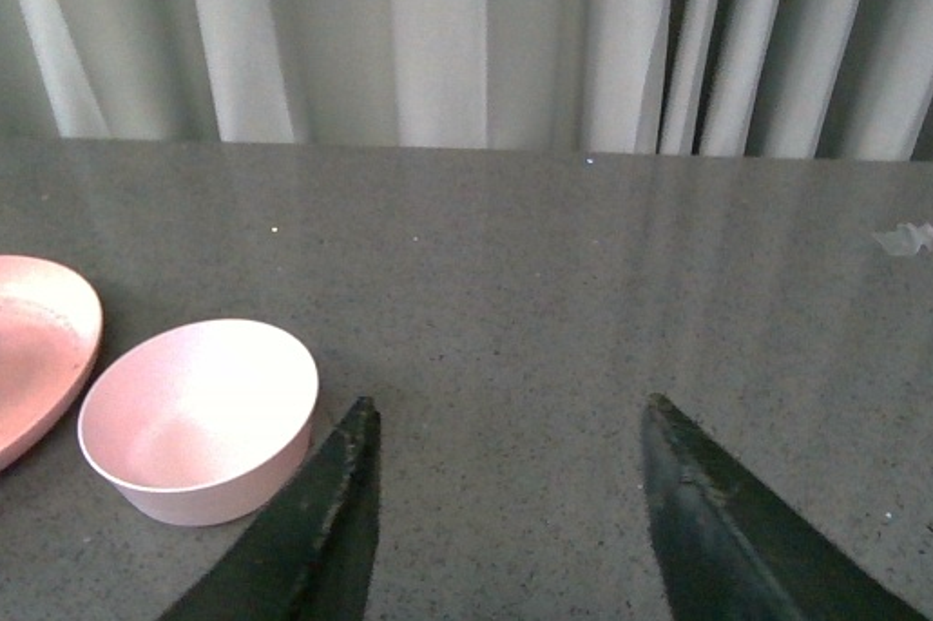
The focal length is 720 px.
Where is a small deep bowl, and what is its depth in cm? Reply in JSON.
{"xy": [196, 420], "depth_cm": 41.0}
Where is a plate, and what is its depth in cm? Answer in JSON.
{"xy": [28, 315], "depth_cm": 48.9}
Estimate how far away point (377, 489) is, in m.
0.10
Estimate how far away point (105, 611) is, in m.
0.32
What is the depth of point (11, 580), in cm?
32.9
